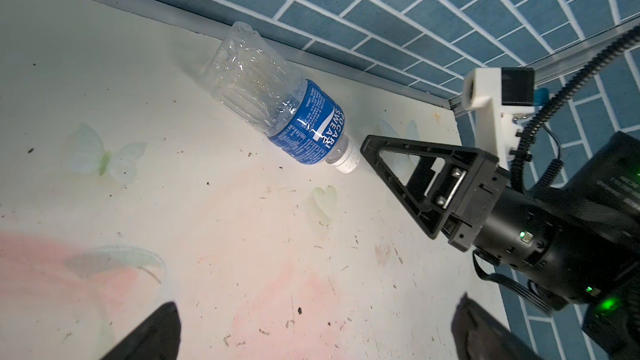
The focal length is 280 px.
Along the tool's pointing axis, how far past the tip is the blue label? A rough figure will do. 0.16 m
